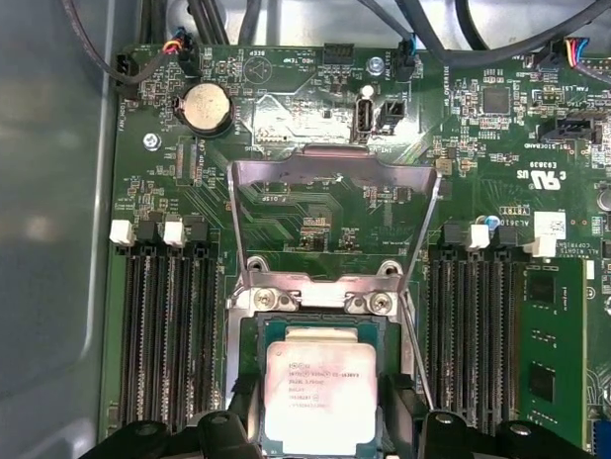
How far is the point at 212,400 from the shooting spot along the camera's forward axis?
15.7 cm

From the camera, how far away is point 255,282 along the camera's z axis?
159 mm

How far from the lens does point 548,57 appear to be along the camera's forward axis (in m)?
0.162

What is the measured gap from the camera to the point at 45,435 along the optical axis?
13.0 cm

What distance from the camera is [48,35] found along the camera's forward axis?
0.414 feet

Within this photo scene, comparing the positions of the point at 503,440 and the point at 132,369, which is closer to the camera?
the point at 503,440

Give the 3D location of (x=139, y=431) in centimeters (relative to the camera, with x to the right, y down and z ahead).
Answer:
(-4.3, 5.3, 10.0)

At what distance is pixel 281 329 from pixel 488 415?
0.293ft

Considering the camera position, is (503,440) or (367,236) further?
(367,236)

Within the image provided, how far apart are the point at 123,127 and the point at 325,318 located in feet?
0.386

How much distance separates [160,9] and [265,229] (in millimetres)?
120

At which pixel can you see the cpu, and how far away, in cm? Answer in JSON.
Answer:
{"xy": [320, 395], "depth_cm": 14.9}

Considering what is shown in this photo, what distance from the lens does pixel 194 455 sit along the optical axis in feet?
0.312

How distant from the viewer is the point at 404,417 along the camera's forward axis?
119 mm

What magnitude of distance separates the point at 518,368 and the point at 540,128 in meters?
0.100

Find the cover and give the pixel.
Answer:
(332, 169)

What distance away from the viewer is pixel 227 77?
169mm

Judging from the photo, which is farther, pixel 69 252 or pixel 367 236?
pixel 367 236

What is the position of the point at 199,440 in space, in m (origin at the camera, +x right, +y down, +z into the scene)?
(-0.027, 0.054, 0.099)
